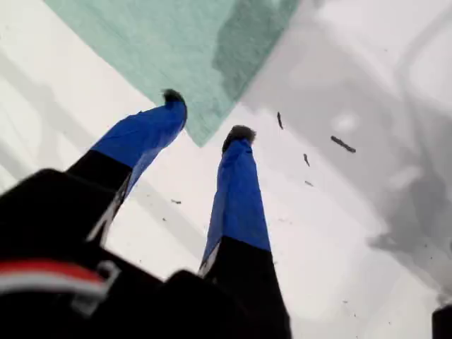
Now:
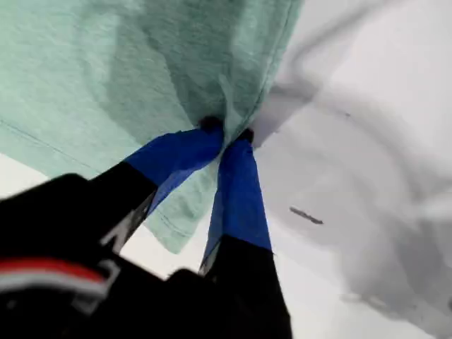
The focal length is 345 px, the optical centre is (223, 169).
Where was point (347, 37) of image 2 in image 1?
out of view
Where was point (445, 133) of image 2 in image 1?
out of view
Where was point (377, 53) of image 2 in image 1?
out of view
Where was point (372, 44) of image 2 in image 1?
out of view
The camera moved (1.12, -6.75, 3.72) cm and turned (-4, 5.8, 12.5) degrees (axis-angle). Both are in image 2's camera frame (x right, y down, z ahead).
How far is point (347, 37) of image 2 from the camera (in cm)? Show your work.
Match in image 1: out of view, so can't triangulate
Estimated depth ≈ 11.4 cm
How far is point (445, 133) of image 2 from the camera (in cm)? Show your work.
Match in image 1: out of view, so can't triangulate
Estimated depth ≈ 12.1 cm
